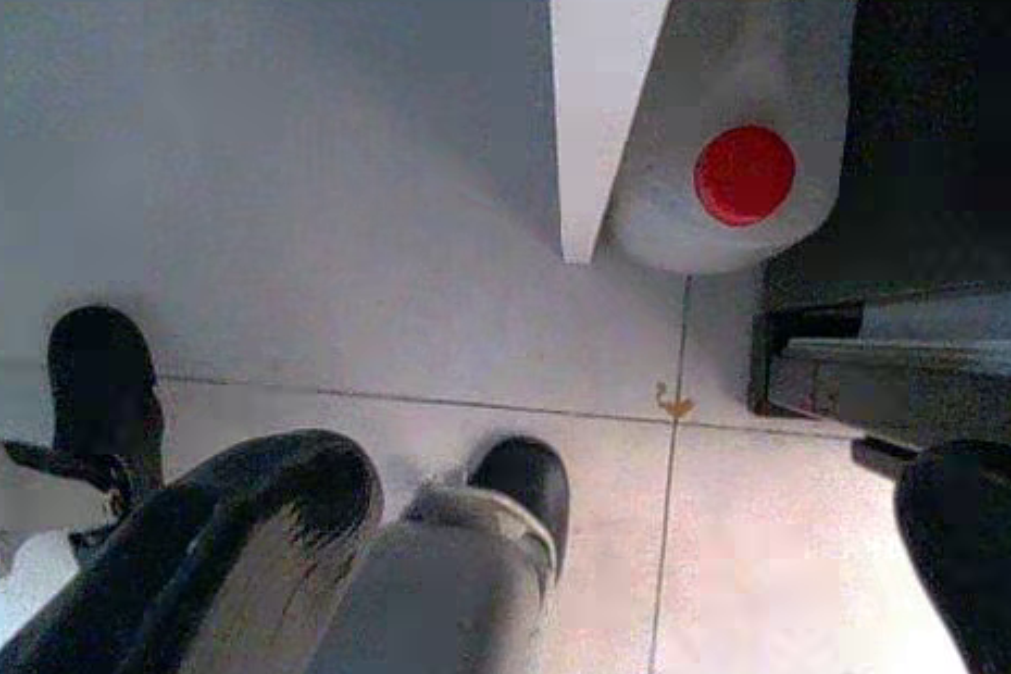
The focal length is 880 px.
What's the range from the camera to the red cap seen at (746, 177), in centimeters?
about 40.6 centimeters
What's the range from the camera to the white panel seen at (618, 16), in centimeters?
about 16.3 centimeters
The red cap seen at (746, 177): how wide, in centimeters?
about 4.8 centimeters
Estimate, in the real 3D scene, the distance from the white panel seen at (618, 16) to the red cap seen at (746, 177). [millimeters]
about 255 millimeters
